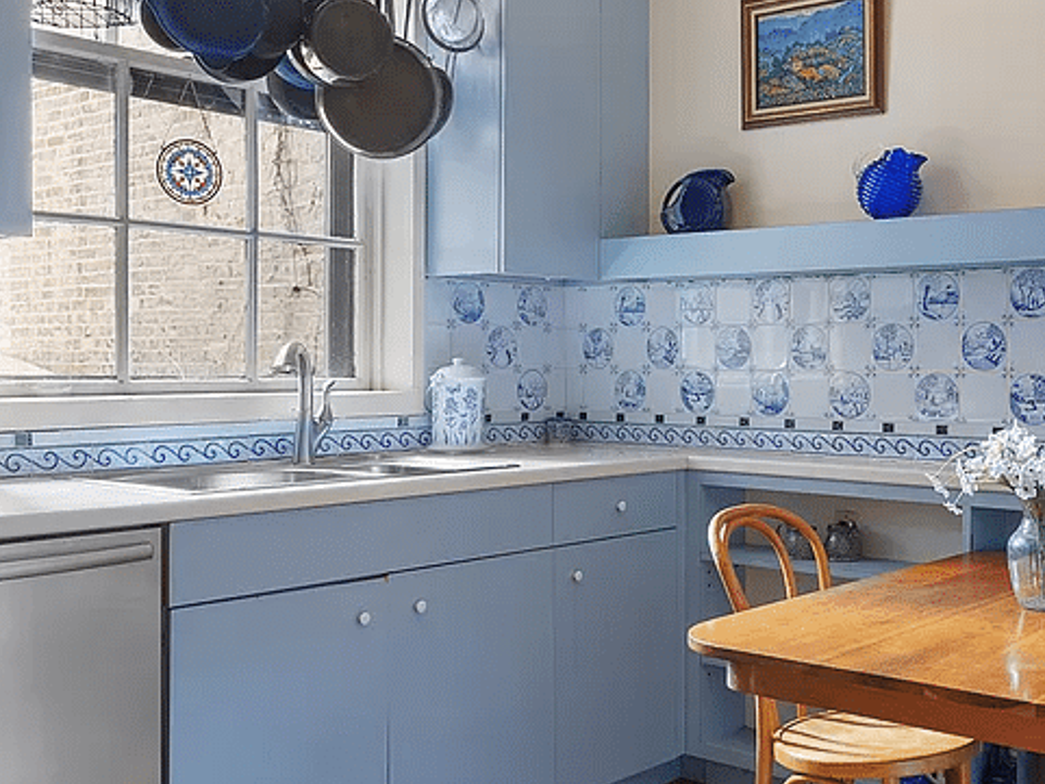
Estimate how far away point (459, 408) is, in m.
3.768
